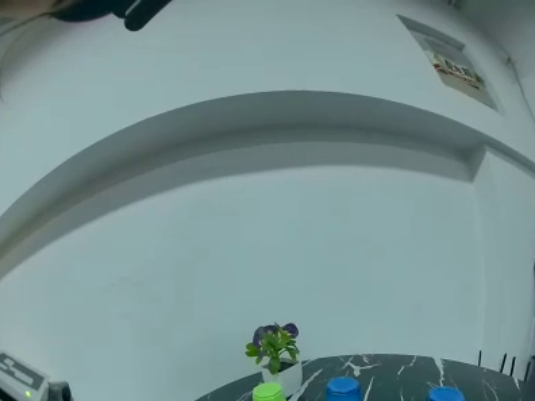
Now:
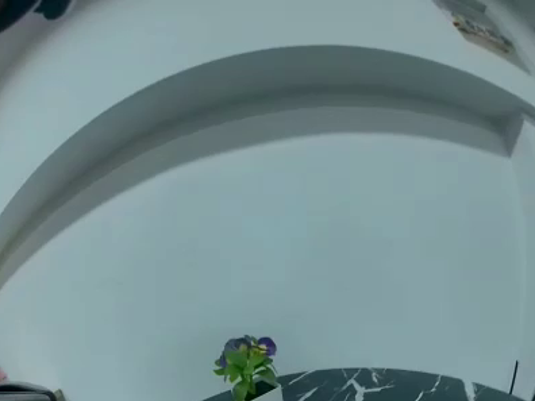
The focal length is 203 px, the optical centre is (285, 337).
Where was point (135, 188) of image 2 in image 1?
[158, 197]
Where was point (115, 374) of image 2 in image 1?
[124, 371]
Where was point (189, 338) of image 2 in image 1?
[205, 334]
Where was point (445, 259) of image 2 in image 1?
[415, 269]
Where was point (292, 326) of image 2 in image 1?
[296, 322]
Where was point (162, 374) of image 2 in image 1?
[175, 369]
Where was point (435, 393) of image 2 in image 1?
[413, 366]
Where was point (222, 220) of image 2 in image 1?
[240, 233]
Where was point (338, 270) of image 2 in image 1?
[333, 278]
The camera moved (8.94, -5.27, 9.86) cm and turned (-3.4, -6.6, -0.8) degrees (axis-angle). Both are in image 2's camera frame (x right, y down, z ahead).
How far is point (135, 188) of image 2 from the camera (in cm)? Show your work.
Same point in image 1: (158, 197)
Lens distortion: too large to triangulate
Estimated depth ≈ 41.7 cm
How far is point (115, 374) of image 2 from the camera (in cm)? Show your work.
Same point in image 1: (124, 371)
Lens distortion: too large to triangulate
Estimated depth ≈ 58.2 cm
